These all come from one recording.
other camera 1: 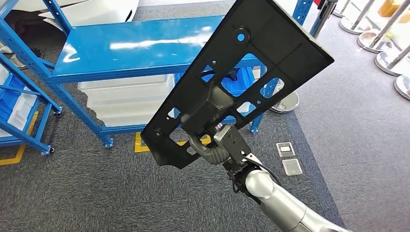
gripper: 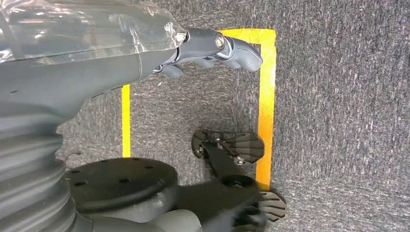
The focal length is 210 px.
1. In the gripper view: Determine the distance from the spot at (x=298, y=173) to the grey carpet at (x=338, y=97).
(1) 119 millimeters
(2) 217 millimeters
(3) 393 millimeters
2
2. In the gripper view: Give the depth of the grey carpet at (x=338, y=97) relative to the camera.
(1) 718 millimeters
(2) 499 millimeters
2
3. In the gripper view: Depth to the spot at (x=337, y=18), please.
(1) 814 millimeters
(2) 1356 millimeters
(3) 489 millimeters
3
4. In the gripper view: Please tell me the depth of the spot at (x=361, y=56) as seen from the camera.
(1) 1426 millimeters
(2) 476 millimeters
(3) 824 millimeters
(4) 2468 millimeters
2
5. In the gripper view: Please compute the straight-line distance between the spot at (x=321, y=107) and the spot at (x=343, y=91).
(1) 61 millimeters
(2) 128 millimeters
1
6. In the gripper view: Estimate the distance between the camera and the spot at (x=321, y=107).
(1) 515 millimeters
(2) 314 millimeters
1
